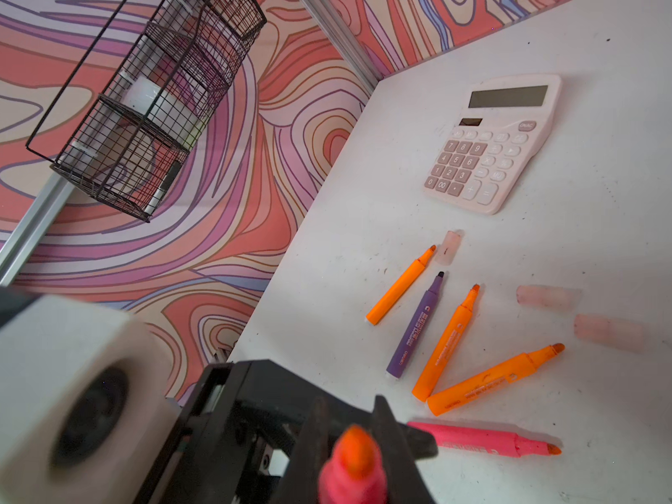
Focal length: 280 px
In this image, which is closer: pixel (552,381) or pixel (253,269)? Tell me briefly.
pixel (552,381)

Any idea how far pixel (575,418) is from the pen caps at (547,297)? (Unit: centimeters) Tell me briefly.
8.2 centimetres

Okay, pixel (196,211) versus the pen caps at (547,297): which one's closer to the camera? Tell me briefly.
That's the pen caps at (547,297).

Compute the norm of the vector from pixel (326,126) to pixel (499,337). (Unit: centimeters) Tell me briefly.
It comes to 60.4 centimetres.

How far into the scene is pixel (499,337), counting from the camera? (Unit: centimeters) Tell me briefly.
Maybe 24.8 centimetres.

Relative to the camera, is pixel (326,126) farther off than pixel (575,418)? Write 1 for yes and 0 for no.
1

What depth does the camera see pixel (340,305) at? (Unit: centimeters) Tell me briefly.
I'd estimate 42.3 centimetres.

